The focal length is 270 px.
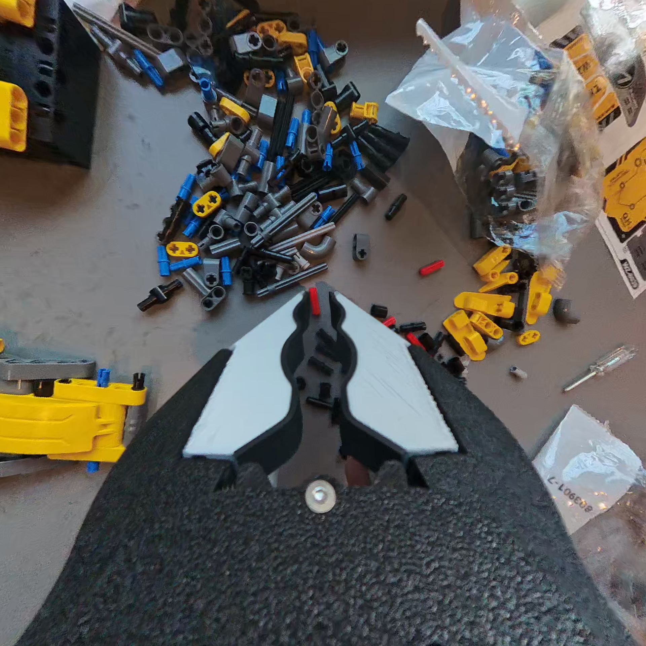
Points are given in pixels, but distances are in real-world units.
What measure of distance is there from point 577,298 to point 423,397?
19.4 cm

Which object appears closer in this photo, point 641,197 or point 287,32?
point 287,32

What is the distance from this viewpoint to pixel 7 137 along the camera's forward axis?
0.103m

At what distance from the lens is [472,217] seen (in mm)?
170

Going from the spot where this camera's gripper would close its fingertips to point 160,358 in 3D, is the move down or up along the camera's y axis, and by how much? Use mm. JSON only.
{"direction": "down", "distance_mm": 34}

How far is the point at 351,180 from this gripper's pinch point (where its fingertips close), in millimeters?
70

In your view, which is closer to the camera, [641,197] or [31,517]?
[31,517]

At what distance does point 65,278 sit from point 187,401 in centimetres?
12.3

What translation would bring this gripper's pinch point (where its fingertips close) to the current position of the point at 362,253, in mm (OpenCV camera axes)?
(24, -27, 7)

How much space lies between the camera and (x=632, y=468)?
0.587 ft

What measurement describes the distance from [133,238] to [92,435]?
0.331 feet

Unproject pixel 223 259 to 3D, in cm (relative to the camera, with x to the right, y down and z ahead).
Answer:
(-5.4, -3.4, 14.6)

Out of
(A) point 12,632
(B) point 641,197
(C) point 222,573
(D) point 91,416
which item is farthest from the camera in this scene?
(B) point 641,197

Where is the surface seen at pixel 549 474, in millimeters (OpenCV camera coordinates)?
(156, 104, 186)

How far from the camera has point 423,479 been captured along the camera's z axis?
2.30 inches

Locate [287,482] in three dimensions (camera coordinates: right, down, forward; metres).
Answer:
(-0.023, 0.101, 0.171)

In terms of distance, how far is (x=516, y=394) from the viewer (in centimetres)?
19.2

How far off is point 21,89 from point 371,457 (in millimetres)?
182

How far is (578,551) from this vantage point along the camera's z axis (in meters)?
0.192

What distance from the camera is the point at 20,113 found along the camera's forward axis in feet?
0.346

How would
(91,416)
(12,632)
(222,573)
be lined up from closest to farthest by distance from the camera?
(222,573), (91,416), (12,632)

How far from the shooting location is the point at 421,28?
0.252 ft

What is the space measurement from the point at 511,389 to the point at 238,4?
27.8cm

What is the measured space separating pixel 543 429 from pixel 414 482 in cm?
20.1

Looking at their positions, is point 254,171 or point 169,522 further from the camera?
point 254,171

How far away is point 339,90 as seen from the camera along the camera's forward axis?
0.152 m

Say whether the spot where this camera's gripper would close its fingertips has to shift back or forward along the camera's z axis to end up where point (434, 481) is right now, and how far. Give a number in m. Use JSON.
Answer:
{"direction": "back", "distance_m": 0.095}
